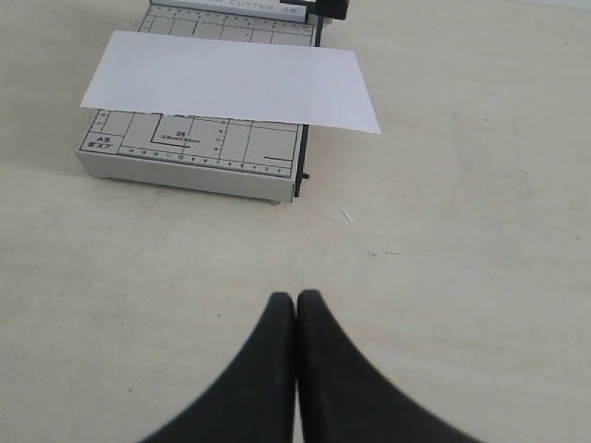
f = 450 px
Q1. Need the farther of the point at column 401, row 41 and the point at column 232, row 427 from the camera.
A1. point at column 401, row 41

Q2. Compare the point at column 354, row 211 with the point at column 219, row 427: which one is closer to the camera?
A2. point at column 219, row 427

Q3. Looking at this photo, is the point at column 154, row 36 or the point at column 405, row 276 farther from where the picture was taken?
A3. point at column 154, row 36

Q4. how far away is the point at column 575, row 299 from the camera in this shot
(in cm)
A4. 36

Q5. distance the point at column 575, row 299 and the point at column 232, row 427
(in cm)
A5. 38

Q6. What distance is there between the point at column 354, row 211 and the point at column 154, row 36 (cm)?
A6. 26

